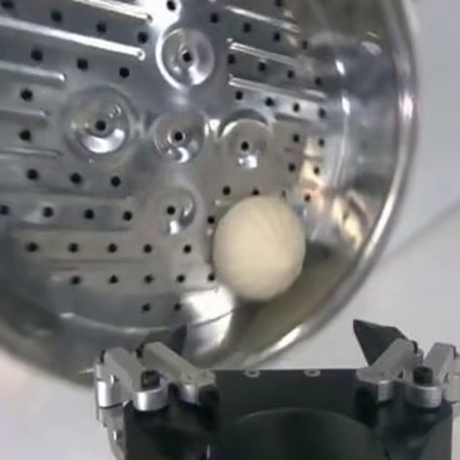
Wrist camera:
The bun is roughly 7 cm across.
